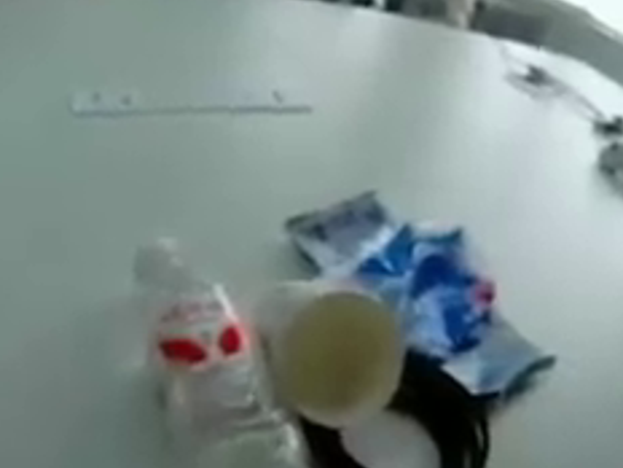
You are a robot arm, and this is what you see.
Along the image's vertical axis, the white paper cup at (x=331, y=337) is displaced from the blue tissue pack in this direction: down.
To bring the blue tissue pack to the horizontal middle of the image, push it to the left.
